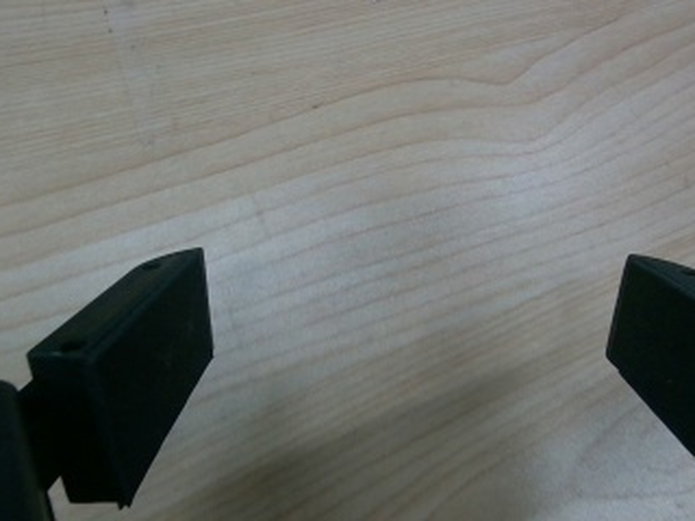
Prompt: Would you say pixel 507,289 or pixel 242,85 is farther from the camera?
Response: pixel 242,85

Prompt: From the camera's point of view, is pixel 515,305 more than 20 centimeters away? Write 1 for yes and 0 for no.
Response: 0

Prompt: Pixel 394,413 and pixel 322,81: how much farther off is the second one, in centimeters?
Response: 4.3

Prompt: Give me the depth of pixel 339,289. Report lengths in centimeters.
Response: 13.3

Prompt: How far back from the lens is pixel 292,153, in centimeters?
Response: 15.1

